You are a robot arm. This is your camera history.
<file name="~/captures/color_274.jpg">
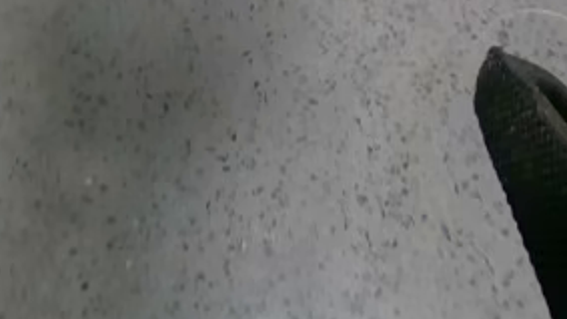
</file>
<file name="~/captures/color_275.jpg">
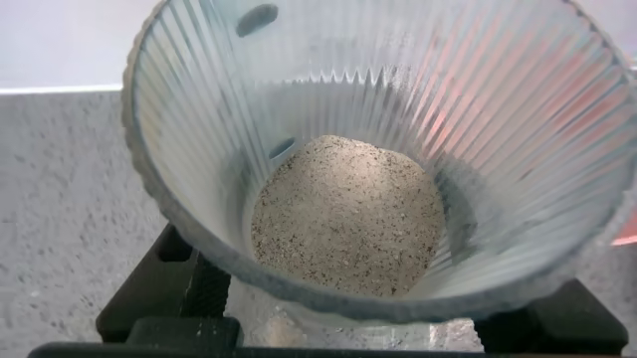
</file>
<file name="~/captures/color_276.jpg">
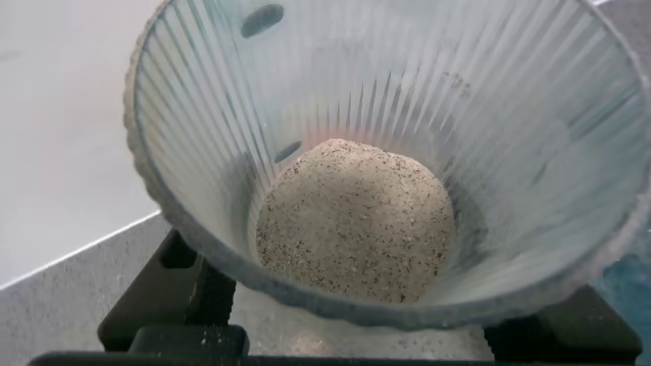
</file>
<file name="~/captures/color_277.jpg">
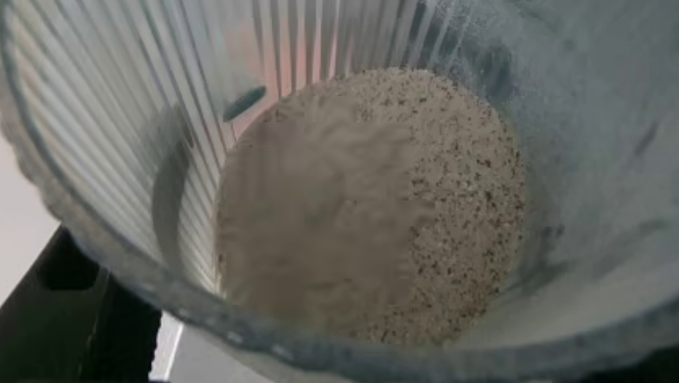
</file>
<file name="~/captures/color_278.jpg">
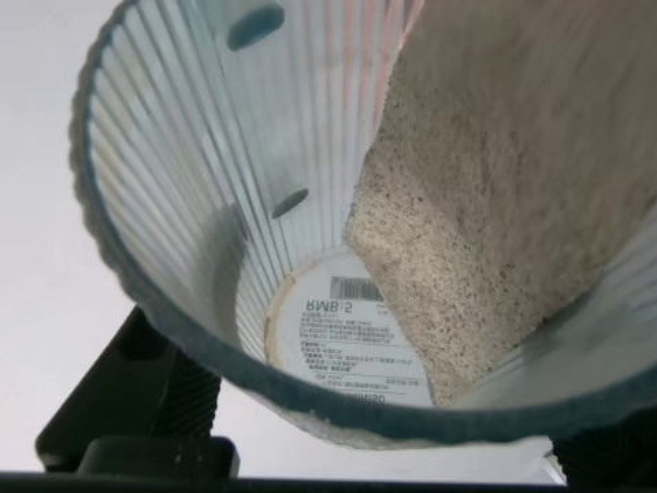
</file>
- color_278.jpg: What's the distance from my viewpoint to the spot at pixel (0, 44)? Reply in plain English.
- Around 33.1cm.
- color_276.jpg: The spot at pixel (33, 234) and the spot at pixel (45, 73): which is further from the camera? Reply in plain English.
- My answer is the spot at pixel (33, 234).
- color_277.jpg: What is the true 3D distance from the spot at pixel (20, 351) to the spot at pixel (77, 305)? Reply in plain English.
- Somewhere around 1.0cm.
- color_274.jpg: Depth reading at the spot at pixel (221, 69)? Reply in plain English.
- That's 28.5cm.
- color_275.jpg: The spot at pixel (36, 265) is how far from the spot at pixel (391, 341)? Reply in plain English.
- That's roughly 25.8cm.
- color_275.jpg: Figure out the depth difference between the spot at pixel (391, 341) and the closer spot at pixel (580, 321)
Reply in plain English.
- I'd say 13.9cm.
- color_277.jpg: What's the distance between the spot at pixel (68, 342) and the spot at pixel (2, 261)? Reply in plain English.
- They're about 39.6cm apart.
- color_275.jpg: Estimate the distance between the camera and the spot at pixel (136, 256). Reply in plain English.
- The camera is 23.6cm from the spot at pixel (136, 256).
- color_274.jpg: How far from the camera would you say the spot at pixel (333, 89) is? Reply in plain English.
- The camera is 29.2cm from the spot at pixel (333, 89).
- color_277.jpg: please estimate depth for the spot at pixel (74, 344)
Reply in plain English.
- Roughly 7.3cm from the viewpoint.
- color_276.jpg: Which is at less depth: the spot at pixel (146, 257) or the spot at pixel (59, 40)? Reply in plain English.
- The nearer one is the spot at pixel (59, 40).
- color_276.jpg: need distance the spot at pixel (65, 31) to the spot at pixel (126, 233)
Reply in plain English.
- roughly 25.1cm
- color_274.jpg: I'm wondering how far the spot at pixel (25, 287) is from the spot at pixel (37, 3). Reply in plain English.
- Estimated: 12.6cm.
